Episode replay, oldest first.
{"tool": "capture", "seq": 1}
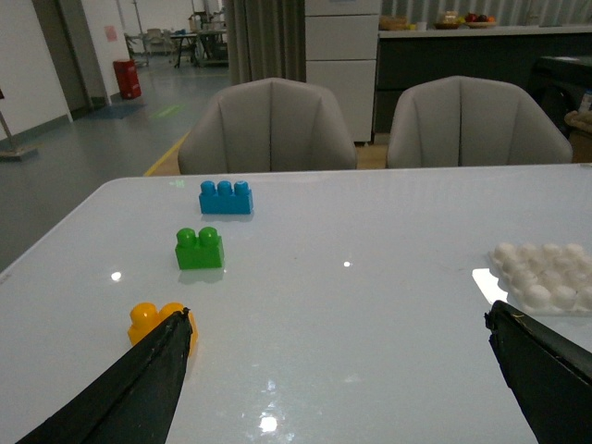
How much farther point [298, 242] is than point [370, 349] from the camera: 7.7 in.
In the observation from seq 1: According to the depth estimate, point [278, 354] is 16.2 in from the camera.
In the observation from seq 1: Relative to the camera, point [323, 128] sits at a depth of 38.9 in.
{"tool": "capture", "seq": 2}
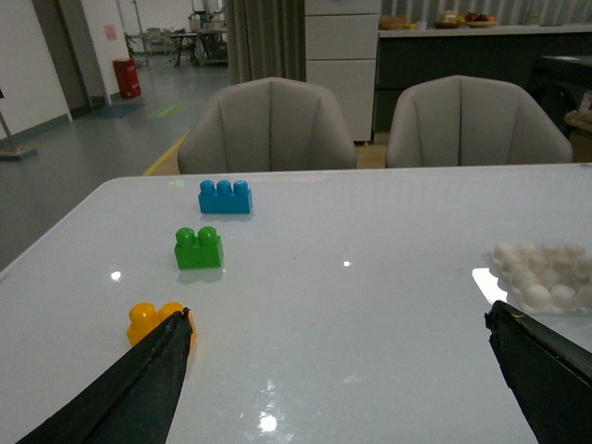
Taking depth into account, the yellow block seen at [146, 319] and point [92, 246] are 12.1 in apart.
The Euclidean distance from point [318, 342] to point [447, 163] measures 30.9 in.
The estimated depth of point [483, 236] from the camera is 23.6 in.
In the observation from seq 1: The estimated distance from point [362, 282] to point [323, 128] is 23.0 in.
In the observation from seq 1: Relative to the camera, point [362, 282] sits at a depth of 20.3 in.
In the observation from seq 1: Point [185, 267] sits 21.6 in from the camera.
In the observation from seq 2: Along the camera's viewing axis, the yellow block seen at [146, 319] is 15.1 in out.
